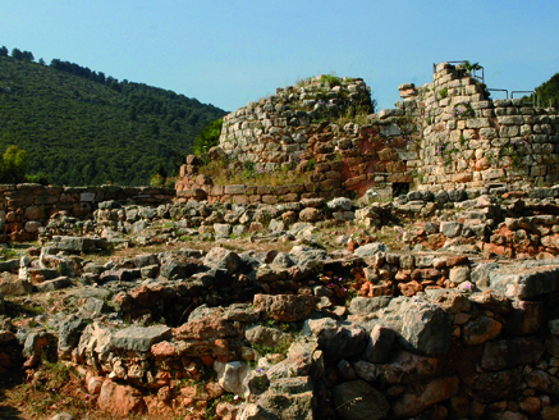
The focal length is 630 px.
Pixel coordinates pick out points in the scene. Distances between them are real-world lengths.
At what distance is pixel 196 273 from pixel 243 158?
340 inches

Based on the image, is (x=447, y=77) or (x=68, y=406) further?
(x=447, y=77)

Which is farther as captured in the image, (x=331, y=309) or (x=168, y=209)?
(x=168, y=209)

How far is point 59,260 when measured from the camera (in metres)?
8.01

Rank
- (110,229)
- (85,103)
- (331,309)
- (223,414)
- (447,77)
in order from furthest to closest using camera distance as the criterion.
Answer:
(85,103) → (447,77) → (110,229) → (331,309) → (223,414)

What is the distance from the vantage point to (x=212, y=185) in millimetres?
14321

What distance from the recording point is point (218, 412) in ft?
13.5

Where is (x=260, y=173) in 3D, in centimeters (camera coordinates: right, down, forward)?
(-44, -83, 1433)

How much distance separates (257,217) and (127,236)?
96.2 inches

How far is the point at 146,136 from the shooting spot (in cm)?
6010

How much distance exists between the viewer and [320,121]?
14.7 m

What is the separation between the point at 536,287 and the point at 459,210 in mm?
5514

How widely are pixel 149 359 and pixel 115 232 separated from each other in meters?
7.73

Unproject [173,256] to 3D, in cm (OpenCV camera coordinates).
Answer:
(-124, 54, 732)

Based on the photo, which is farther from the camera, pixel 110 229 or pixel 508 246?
pixel 110 229

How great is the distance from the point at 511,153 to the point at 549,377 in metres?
9.57

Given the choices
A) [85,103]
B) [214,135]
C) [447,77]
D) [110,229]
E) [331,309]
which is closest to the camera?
[331,309]

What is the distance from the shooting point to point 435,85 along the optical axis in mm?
14766

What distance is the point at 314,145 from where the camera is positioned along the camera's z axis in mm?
14320

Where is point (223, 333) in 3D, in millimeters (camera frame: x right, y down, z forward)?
(-391, 852, 4378)

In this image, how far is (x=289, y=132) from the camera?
47.6 ft

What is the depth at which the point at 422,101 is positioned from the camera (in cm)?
1500

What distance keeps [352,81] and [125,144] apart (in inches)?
1676
